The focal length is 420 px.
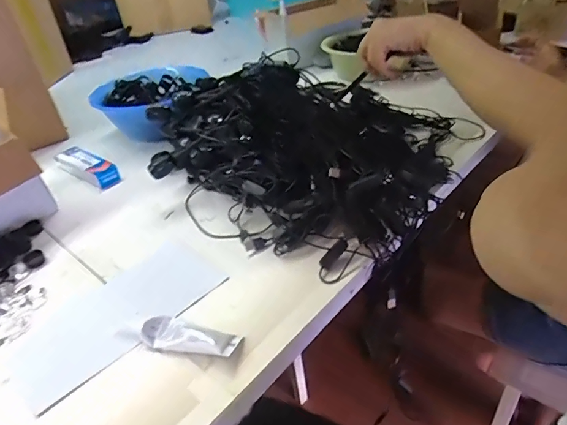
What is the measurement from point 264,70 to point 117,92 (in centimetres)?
45.3

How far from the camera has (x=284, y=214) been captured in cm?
56.9

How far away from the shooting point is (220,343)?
0.426m

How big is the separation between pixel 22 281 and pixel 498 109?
638 millimetres

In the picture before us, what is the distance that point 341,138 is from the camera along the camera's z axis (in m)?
0.582

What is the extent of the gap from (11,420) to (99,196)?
419mm

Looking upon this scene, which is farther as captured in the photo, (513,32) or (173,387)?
(513,32)

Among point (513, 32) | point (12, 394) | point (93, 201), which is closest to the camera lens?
point (12, 394)

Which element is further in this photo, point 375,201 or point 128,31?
point 128,31

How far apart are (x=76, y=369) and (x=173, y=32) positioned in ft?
4.712

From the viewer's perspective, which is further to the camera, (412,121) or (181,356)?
(412,121)

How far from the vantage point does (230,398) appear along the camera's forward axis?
0.394m

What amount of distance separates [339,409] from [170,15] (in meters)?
1.493

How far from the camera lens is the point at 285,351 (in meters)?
0.435

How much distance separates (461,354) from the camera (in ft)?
3.394

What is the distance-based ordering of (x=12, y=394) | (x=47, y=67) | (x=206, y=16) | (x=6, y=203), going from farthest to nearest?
(x=206, y=16)
(x=47, y=67)
(x=6, y=203)
(x=12, y=394)

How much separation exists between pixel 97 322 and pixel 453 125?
636mm

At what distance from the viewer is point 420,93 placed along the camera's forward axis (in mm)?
769

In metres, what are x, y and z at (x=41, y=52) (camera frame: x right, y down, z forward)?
(-0.741, -0.489, 1.285)

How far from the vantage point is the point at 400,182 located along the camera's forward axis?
55.8 cm

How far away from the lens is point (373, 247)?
0.528 metres

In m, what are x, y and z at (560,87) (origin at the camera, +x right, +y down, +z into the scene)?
(0.276, -0.125, 0.418)

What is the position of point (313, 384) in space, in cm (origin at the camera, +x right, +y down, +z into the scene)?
(8.1, 46.2, 112.6)
